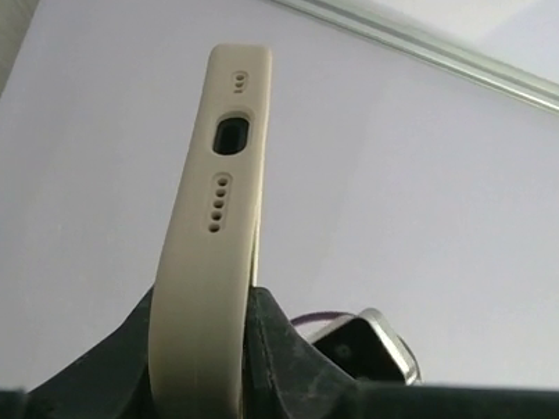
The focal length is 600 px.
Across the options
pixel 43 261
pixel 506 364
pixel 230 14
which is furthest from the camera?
pixel 506 364

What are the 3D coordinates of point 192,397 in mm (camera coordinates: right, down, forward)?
(-12, 26, 83)

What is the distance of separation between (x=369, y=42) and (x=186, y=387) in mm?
875

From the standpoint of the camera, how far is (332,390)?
0.258 feet

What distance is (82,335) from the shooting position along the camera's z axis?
805 mm

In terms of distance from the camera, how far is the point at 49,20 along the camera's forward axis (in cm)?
80.8

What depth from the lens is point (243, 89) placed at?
11.2 cm

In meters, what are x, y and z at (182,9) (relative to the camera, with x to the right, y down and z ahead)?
(-0.141, -0.288, 0.850)

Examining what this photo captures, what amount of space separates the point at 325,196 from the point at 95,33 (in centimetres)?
40.2

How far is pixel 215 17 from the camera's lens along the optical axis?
2.820 ft

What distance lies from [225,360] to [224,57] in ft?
0.206

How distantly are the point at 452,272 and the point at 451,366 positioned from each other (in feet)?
0.454

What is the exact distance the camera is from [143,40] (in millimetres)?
838

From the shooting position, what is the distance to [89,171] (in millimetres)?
815

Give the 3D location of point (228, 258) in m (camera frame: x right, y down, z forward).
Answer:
(-0.008, 0.007, 0.086)

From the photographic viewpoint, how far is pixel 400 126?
2.970 ft

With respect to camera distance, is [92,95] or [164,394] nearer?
[164,394]

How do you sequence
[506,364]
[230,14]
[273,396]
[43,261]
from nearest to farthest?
[273,396], [43,261], [230,14], [506,364]

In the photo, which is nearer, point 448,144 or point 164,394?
point 164,394

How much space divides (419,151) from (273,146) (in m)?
0.218

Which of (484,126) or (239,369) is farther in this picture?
(484,126)

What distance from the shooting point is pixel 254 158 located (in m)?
0.099

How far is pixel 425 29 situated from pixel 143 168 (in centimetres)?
44.9
